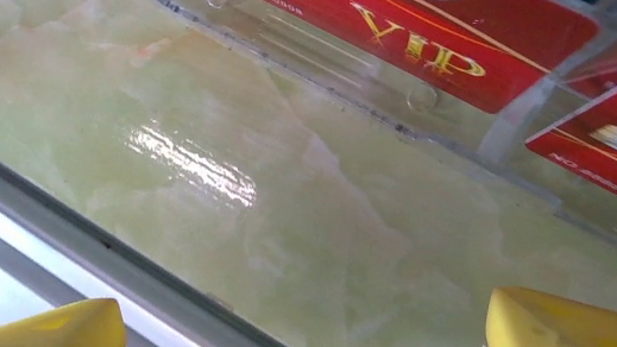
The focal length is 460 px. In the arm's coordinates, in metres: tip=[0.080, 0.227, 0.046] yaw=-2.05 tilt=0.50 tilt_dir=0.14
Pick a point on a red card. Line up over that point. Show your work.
Red card: pixel (616, 142)
Spot straight below the gripper: (342, 263)
Gap right in the picture: about 0.057 m
Gap up in the picture: about 0.034 m
Picture right, in the arm's axes = (cos(yaw), sin(yaw)) = (cos(-2.05), sin(-2.05)) = (-0.461, -0.887)
Picture up, in the arm's axes = (-sin(yaw), cos(yaw)) = (0.887, -0.461)
Move = gap right * picture right + gap up * picture up = 0.057 * (-0.461, -0.887) + 0.034 * (0.887, -0.461) = (0.004, -0.066) m
Target = tip + move = (0.080, 0.227) + (0.004, -0.066) = (0.084, 0.161) m
Distance to move = sqrt(0.004^2 + (-0.066)^2) = 0.066 m
Lined up already (within 0.02 m)? 0.066 >= 0.02, so no
